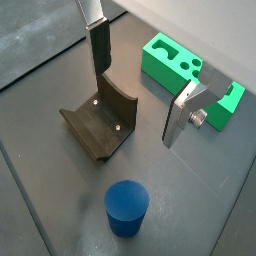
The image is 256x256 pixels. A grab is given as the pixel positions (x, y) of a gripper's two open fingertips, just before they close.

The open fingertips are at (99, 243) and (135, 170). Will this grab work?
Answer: Yes

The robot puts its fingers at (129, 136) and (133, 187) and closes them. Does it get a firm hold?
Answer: No

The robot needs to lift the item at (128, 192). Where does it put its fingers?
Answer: [[112, 174], [145, 247]]

